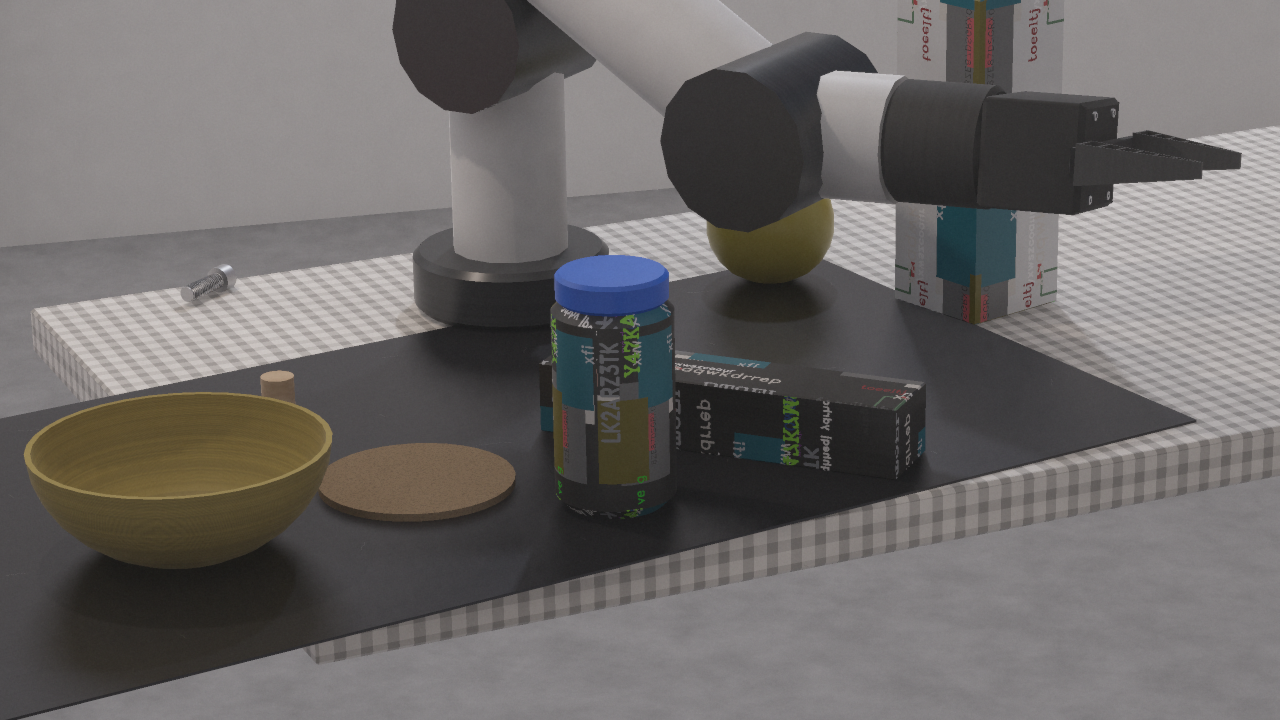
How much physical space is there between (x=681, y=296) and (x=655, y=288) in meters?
0.370

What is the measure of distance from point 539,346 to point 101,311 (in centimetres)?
27.7

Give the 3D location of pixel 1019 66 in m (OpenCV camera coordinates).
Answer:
(0.217, -0.168, 1.886)

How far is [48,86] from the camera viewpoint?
502.8cm

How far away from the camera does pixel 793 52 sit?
1.771 meters

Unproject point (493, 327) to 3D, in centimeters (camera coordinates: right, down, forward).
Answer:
(-8.5, -1.9, 191.7)

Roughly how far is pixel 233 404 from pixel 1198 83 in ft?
13.266

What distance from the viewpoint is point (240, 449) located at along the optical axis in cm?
166.5

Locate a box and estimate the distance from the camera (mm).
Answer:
(789, 414), 1696 mm

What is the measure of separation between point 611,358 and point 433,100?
0.345 metres

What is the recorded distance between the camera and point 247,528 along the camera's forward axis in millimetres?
1556

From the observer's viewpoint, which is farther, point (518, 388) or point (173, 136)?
point (173, 136)

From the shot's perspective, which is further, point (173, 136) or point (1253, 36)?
point (1253, 36)

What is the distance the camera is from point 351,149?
16.997 ft

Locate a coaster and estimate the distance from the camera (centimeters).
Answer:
(417, 482), 168.1 centimeters

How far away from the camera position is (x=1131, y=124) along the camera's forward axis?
550.9 cm

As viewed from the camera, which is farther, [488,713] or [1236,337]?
[488,713]

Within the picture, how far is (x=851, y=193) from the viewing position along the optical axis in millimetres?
1755

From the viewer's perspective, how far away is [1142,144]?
174.7cm
